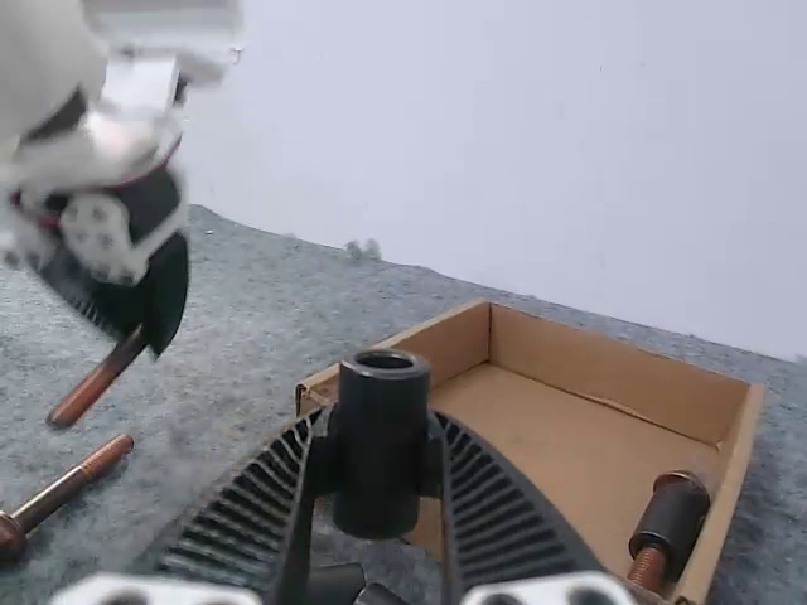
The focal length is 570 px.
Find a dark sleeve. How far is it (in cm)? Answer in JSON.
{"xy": [380, 473], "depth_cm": 11.0}
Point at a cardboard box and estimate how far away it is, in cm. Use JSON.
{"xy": [605, 366], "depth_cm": 30.7}
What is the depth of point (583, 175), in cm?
41.7
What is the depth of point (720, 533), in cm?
17.6
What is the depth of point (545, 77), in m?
0.409
